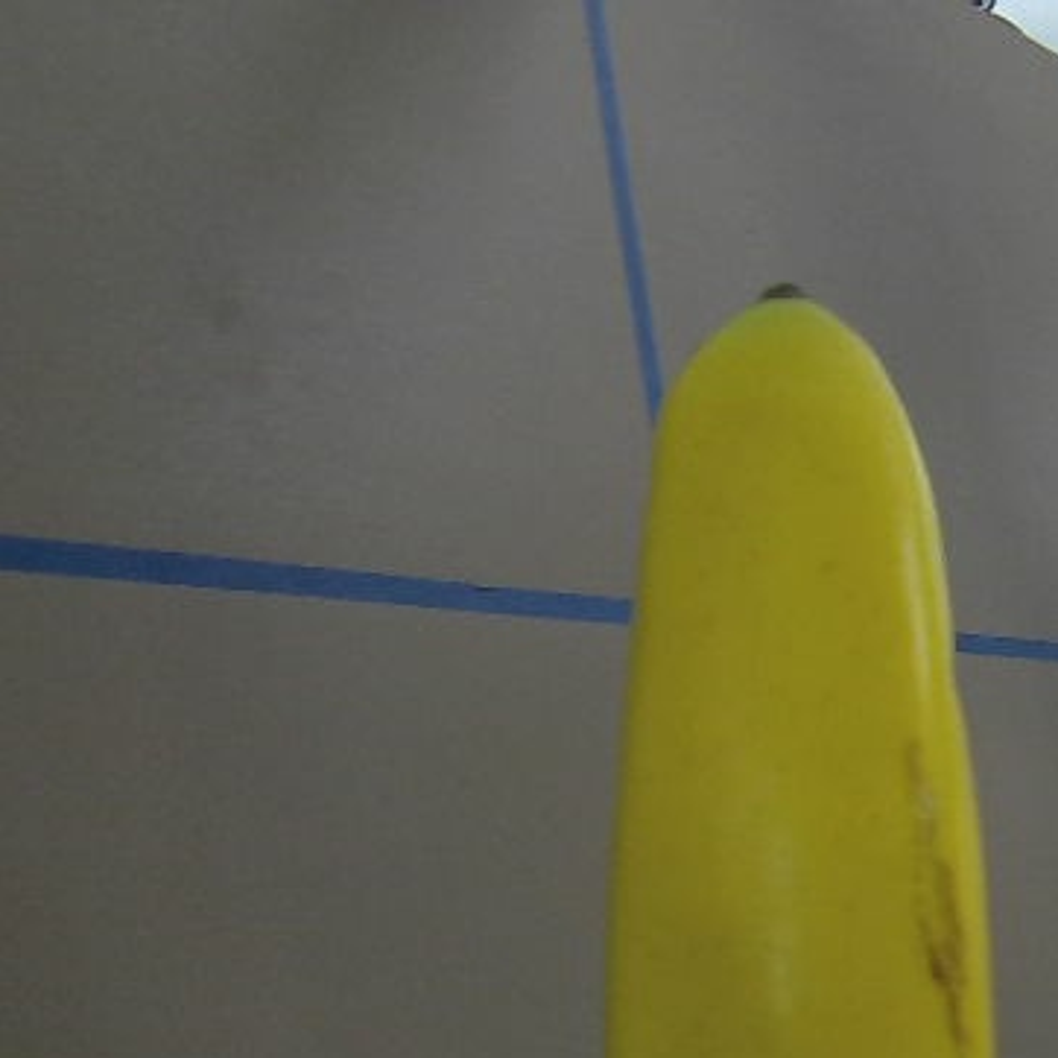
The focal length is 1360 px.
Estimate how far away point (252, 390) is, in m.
0.41
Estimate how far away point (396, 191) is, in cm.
46.1
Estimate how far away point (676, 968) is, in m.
0.12
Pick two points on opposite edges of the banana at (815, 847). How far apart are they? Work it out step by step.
True size ≈ 3.6 cm
Opposite edges: (616, 853), (978, 843)
Size in the image = √((978 − 616)² + (853 − 843)²) = 362 px
